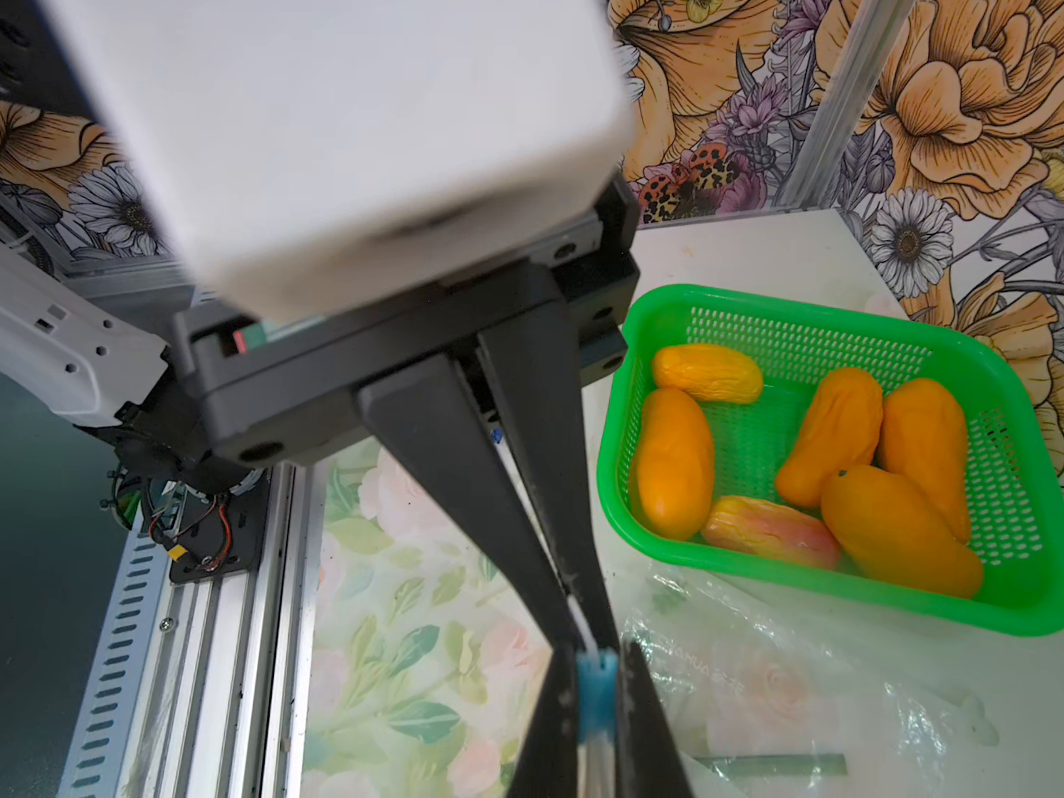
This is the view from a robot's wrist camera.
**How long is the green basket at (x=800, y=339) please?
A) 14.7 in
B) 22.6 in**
A)

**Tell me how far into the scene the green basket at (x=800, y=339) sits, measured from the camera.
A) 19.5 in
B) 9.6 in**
A)

